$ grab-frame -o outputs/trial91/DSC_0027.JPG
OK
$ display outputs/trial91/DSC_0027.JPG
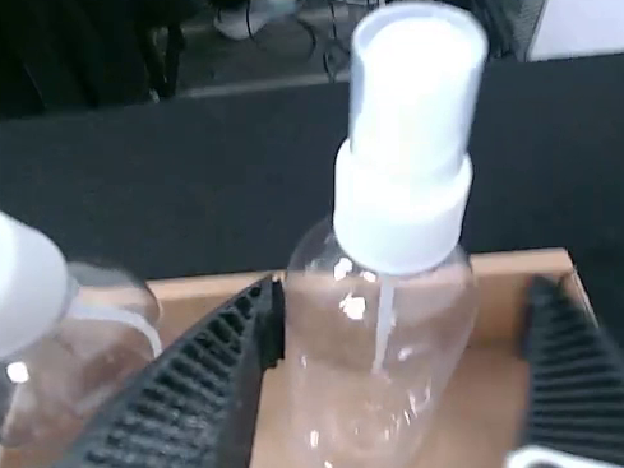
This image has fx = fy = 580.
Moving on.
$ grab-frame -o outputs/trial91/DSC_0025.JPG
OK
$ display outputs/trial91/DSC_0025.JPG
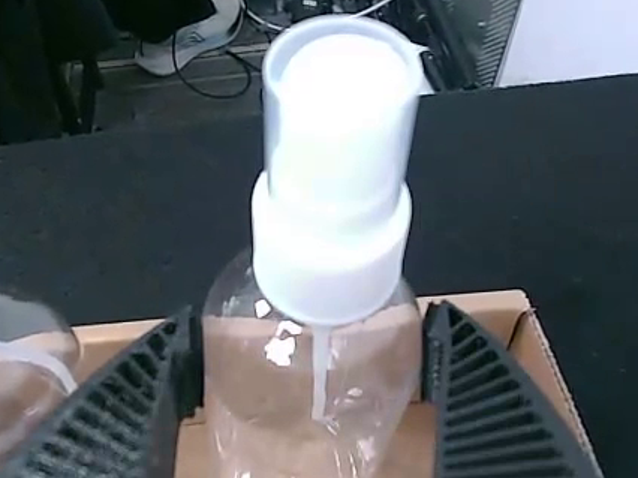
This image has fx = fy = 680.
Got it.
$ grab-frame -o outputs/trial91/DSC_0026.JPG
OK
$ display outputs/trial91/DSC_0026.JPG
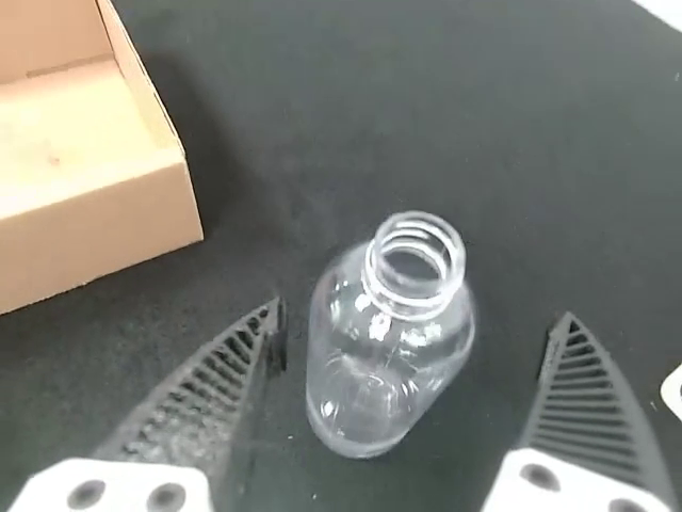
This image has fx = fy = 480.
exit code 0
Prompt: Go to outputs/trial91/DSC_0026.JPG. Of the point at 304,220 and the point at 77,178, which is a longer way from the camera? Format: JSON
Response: {"estimate": "point at 304,220"}

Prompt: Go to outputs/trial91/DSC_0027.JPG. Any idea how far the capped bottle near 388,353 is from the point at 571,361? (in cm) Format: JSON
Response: {"estimate_cm": 3.8}

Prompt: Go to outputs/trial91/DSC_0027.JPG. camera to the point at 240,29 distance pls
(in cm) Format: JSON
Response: {"estimate_cm": 138.2}

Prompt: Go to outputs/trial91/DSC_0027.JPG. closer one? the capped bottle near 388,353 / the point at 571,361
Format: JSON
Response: {"estimate": "point at 571,361"}

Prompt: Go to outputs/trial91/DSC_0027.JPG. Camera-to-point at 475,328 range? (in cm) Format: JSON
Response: {"estimate_cm": 19.5}

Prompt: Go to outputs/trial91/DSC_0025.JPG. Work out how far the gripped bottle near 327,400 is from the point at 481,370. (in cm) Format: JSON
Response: {"estimate_cm": 2.9}

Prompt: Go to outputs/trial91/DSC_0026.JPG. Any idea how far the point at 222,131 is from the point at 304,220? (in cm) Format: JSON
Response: {"estimate_cm": 7.2}

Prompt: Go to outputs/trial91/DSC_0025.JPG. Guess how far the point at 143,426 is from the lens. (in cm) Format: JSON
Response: {"estimate_cm": 10.4}

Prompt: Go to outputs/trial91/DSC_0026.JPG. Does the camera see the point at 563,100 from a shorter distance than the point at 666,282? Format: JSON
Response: {"estimate": false}

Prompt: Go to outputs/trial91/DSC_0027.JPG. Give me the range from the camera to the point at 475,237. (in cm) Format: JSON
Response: {"estimate_cm": 23.4}

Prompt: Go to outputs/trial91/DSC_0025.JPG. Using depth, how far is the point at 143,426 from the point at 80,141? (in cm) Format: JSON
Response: {"estimate_cm": 22.2}

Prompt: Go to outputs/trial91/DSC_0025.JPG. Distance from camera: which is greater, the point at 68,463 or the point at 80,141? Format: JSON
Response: {"estimate": "point at 80,141"}

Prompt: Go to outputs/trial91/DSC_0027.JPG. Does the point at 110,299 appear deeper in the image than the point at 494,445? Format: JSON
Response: {"estimate": false}

